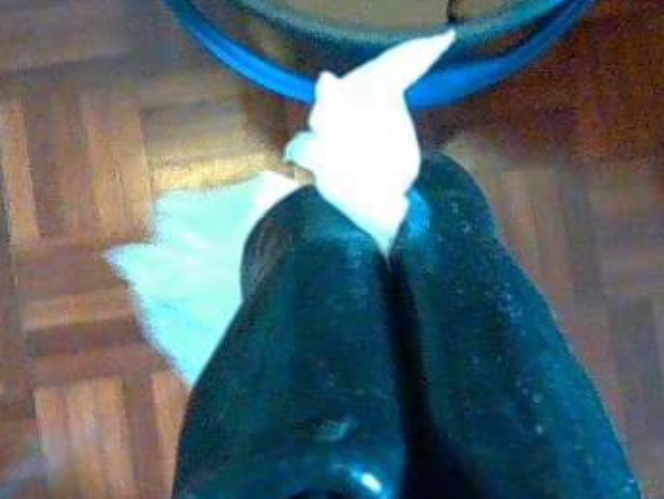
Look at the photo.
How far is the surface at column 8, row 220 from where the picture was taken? 672 millimetres
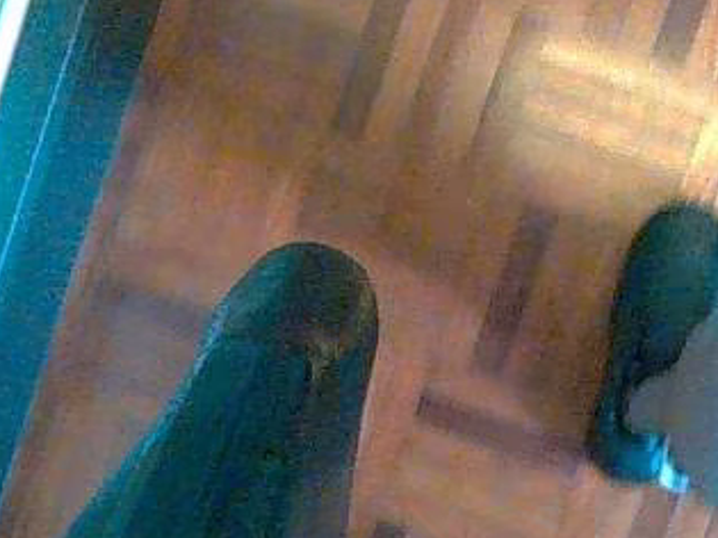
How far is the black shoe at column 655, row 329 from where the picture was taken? 570 millimetres
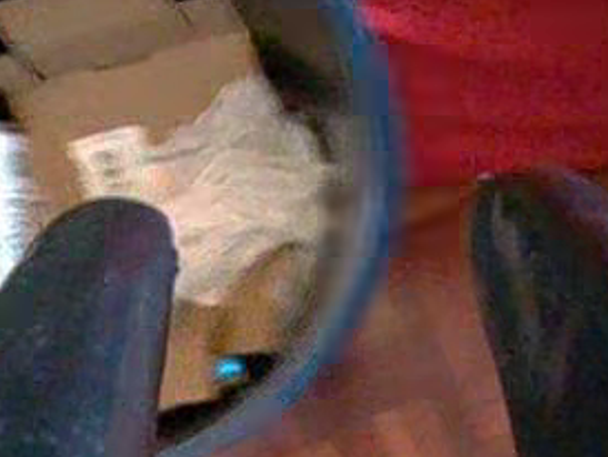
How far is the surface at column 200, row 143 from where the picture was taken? 520 millimetres
